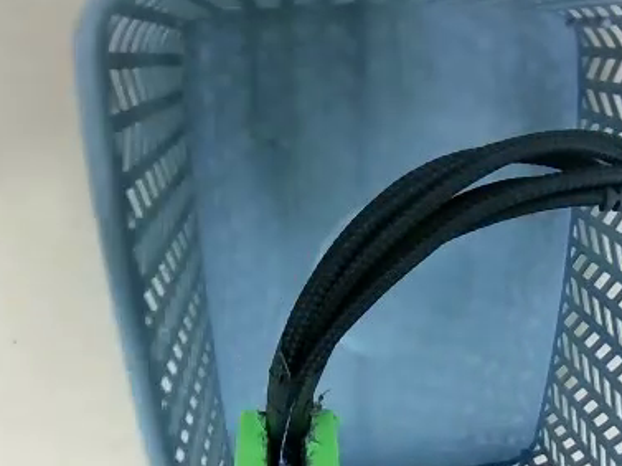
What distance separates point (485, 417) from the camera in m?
0.354

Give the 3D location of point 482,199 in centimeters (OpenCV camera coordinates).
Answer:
(3.8, -0.8, 12.9)

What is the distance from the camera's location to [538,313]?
33.0cm

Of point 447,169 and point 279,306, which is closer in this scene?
point 447,169

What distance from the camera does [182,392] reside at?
0.234 m

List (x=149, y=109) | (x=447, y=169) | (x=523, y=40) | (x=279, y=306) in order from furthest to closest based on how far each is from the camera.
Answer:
(x=279, y=306) > (x=523, y=40) > (x=149, y=109) > (x=447, y=169)

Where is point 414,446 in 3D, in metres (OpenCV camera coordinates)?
(0.066, 0.134, 0.357)

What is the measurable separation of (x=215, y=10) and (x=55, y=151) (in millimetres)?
110

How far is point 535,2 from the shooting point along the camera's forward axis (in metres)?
0.240

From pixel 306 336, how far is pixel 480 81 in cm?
19.9

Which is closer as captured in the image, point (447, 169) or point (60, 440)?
point (447, 169)

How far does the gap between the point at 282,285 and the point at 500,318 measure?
0.416 feet

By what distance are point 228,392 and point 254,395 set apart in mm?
15

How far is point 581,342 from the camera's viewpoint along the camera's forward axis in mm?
303

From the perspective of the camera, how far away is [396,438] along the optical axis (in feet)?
1.159

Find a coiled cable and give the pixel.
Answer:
(492, 189)

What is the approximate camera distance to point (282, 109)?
0.926ft

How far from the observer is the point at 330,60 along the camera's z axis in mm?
276
